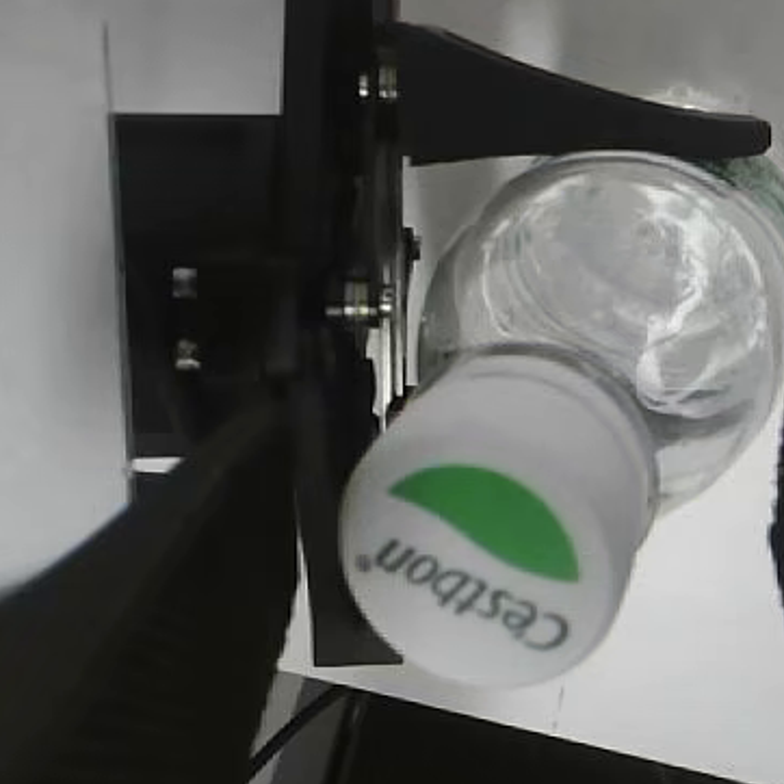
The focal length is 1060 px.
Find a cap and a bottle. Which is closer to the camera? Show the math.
Cap: at (497, 512), depth ≈ 11.2 cm
Bottle: at (609, 328), depth ≈ 17.3 cm
Depths: 11.2 < 17.3
Closer: cap
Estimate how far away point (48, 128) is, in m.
0.118
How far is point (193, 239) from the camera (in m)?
0.177
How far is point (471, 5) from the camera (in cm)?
27.3
